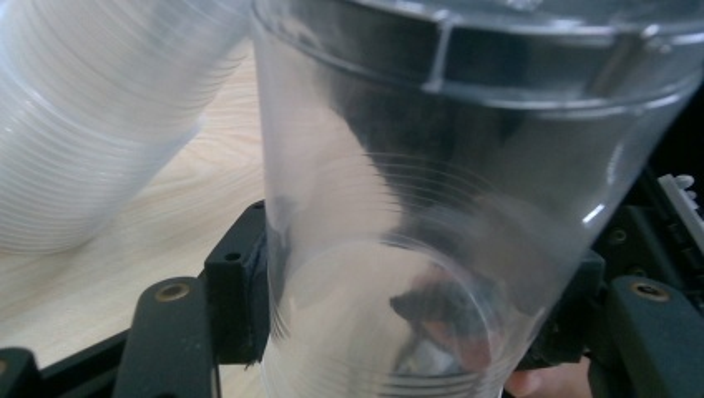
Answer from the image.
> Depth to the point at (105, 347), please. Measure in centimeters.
6.0 cm
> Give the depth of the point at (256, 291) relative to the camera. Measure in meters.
0.077 m
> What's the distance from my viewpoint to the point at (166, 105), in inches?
4.8 in
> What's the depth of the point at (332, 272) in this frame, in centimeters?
7.0 cm
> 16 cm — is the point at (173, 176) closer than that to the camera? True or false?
false
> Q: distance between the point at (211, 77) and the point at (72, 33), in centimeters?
3.9 cm
